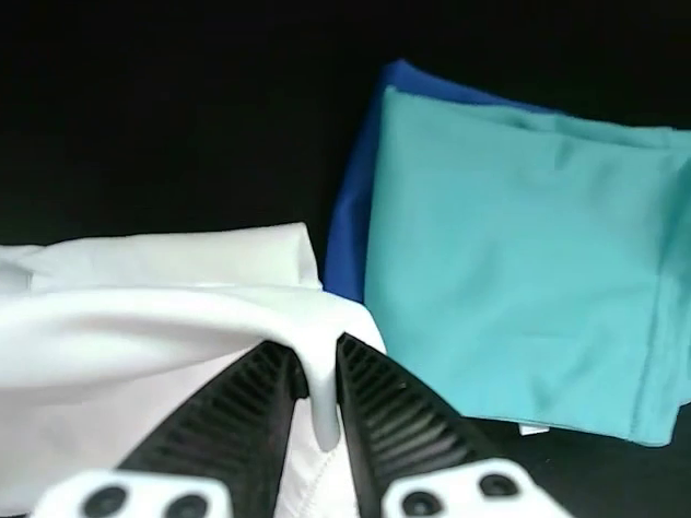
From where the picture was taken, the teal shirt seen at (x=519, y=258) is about 22.6 centimetres away.
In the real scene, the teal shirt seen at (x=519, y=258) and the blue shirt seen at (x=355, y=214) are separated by 7.9 centimetres, point to point.
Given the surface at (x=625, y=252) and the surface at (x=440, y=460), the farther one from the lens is the surface at (x=625, y=252).
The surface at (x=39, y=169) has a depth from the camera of 24.6 centimetres.
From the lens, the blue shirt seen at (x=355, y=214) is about 23.6 centimetres away.
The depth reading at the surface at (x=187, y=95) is 25.5 centimetres.
